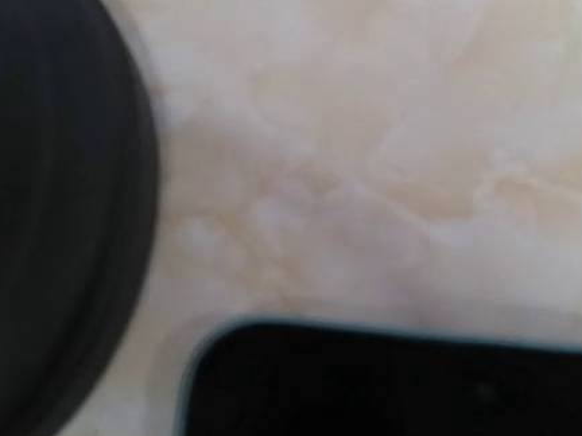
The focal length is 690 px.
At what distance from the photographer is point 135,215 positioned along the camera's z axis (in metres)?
0.105

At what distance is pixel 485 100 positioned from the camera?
0.115 m

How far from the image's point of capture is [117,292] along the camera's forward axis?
0.103m

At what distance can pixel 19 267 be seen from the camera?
0.320ft

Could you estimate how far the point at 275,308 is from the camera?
0.106 meters

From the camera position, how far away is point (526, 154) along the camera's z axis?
11.2 cm

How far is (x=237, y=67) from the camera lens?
118mm

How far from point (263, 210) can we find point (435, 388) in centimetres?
3.9

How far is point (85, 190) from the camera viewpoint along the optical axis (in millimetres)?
100

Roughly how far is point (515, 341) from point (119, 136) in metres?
0.069

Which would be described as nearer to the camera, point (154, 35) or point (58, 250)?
point (58, 250)

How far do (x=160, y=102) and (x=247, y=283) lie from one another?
0.115 ft

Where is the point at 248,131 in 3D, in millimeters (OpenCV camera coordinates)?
(-7, -15, 115)

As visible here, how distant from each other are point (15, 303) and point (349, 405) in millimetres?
51

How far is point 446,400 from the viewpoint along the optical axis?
96 mm

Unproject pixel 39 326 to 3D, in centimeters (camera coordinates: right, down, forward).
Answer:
(-3.7, 1.6, 9.7)

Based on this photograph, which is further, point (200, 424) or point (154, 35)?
point (154, 35)

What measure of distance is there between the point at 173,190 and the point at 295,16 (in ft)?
0.125

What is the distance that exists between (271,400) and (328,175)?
37mm

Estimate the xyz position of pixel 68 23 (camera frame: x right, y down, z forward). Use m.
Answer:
(-0.036, -0.031, 0.107)
